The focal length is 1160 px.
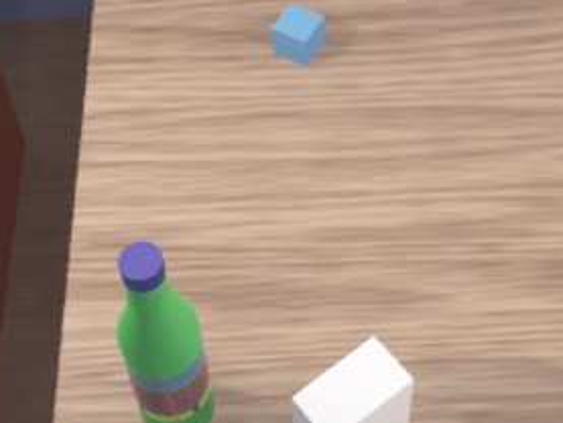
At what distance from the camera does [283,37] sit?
45.25 inches

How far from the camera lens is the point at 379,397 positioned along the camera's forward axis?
862 millimetres

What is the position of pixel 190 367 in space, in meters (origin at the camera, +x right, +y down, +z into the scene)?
(-0.066, 0.113, 0.864)

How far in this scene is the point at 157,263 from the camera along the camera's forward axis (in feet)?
2.55

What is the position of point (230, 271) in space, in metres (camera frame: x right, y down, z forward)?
(-0.045, 0.053, 1.039)

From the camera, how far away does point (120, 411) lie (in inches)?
38.20

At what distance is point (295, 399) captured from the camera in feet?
2.83

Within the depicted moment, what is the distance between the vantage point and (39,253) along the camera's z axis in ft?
6.80

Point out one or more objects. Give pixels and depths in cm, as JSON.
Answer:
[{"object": "box", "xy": [352, 413], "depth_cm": 85.6}, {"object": "block", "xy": [299, 35], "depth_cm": 114.0}, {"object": "bottle", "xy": [163, 348], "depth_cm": 83.1}]

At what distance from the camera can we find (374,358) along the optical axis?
0.88 m

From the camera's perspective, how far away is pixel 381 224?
3.479 feet
